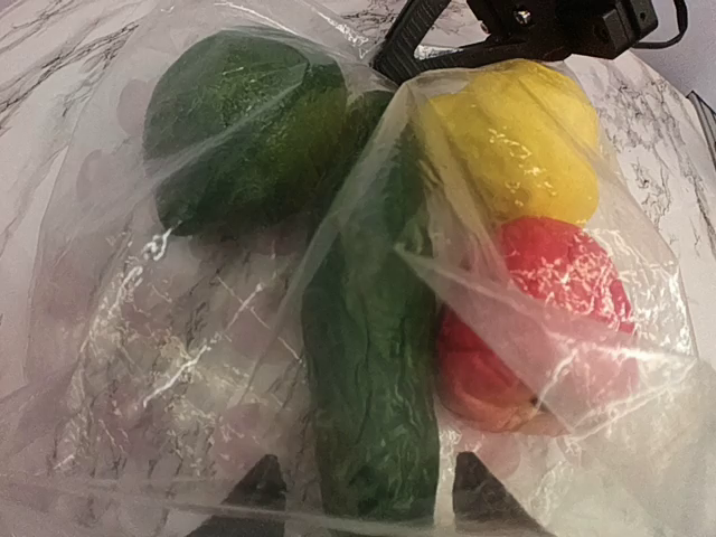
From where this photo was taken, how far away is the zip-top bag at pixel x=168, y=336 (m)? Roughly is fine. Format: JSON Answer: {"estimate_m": 0.12}
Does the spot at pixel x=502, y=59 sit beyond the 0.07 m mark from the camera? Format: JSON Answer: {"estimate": true}
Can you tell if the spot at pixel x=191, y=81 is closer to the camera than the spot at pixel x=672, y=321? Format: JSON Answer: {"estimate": true}
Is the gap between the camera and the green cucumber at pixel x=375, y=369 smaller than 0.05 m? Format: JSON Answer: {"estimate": false}
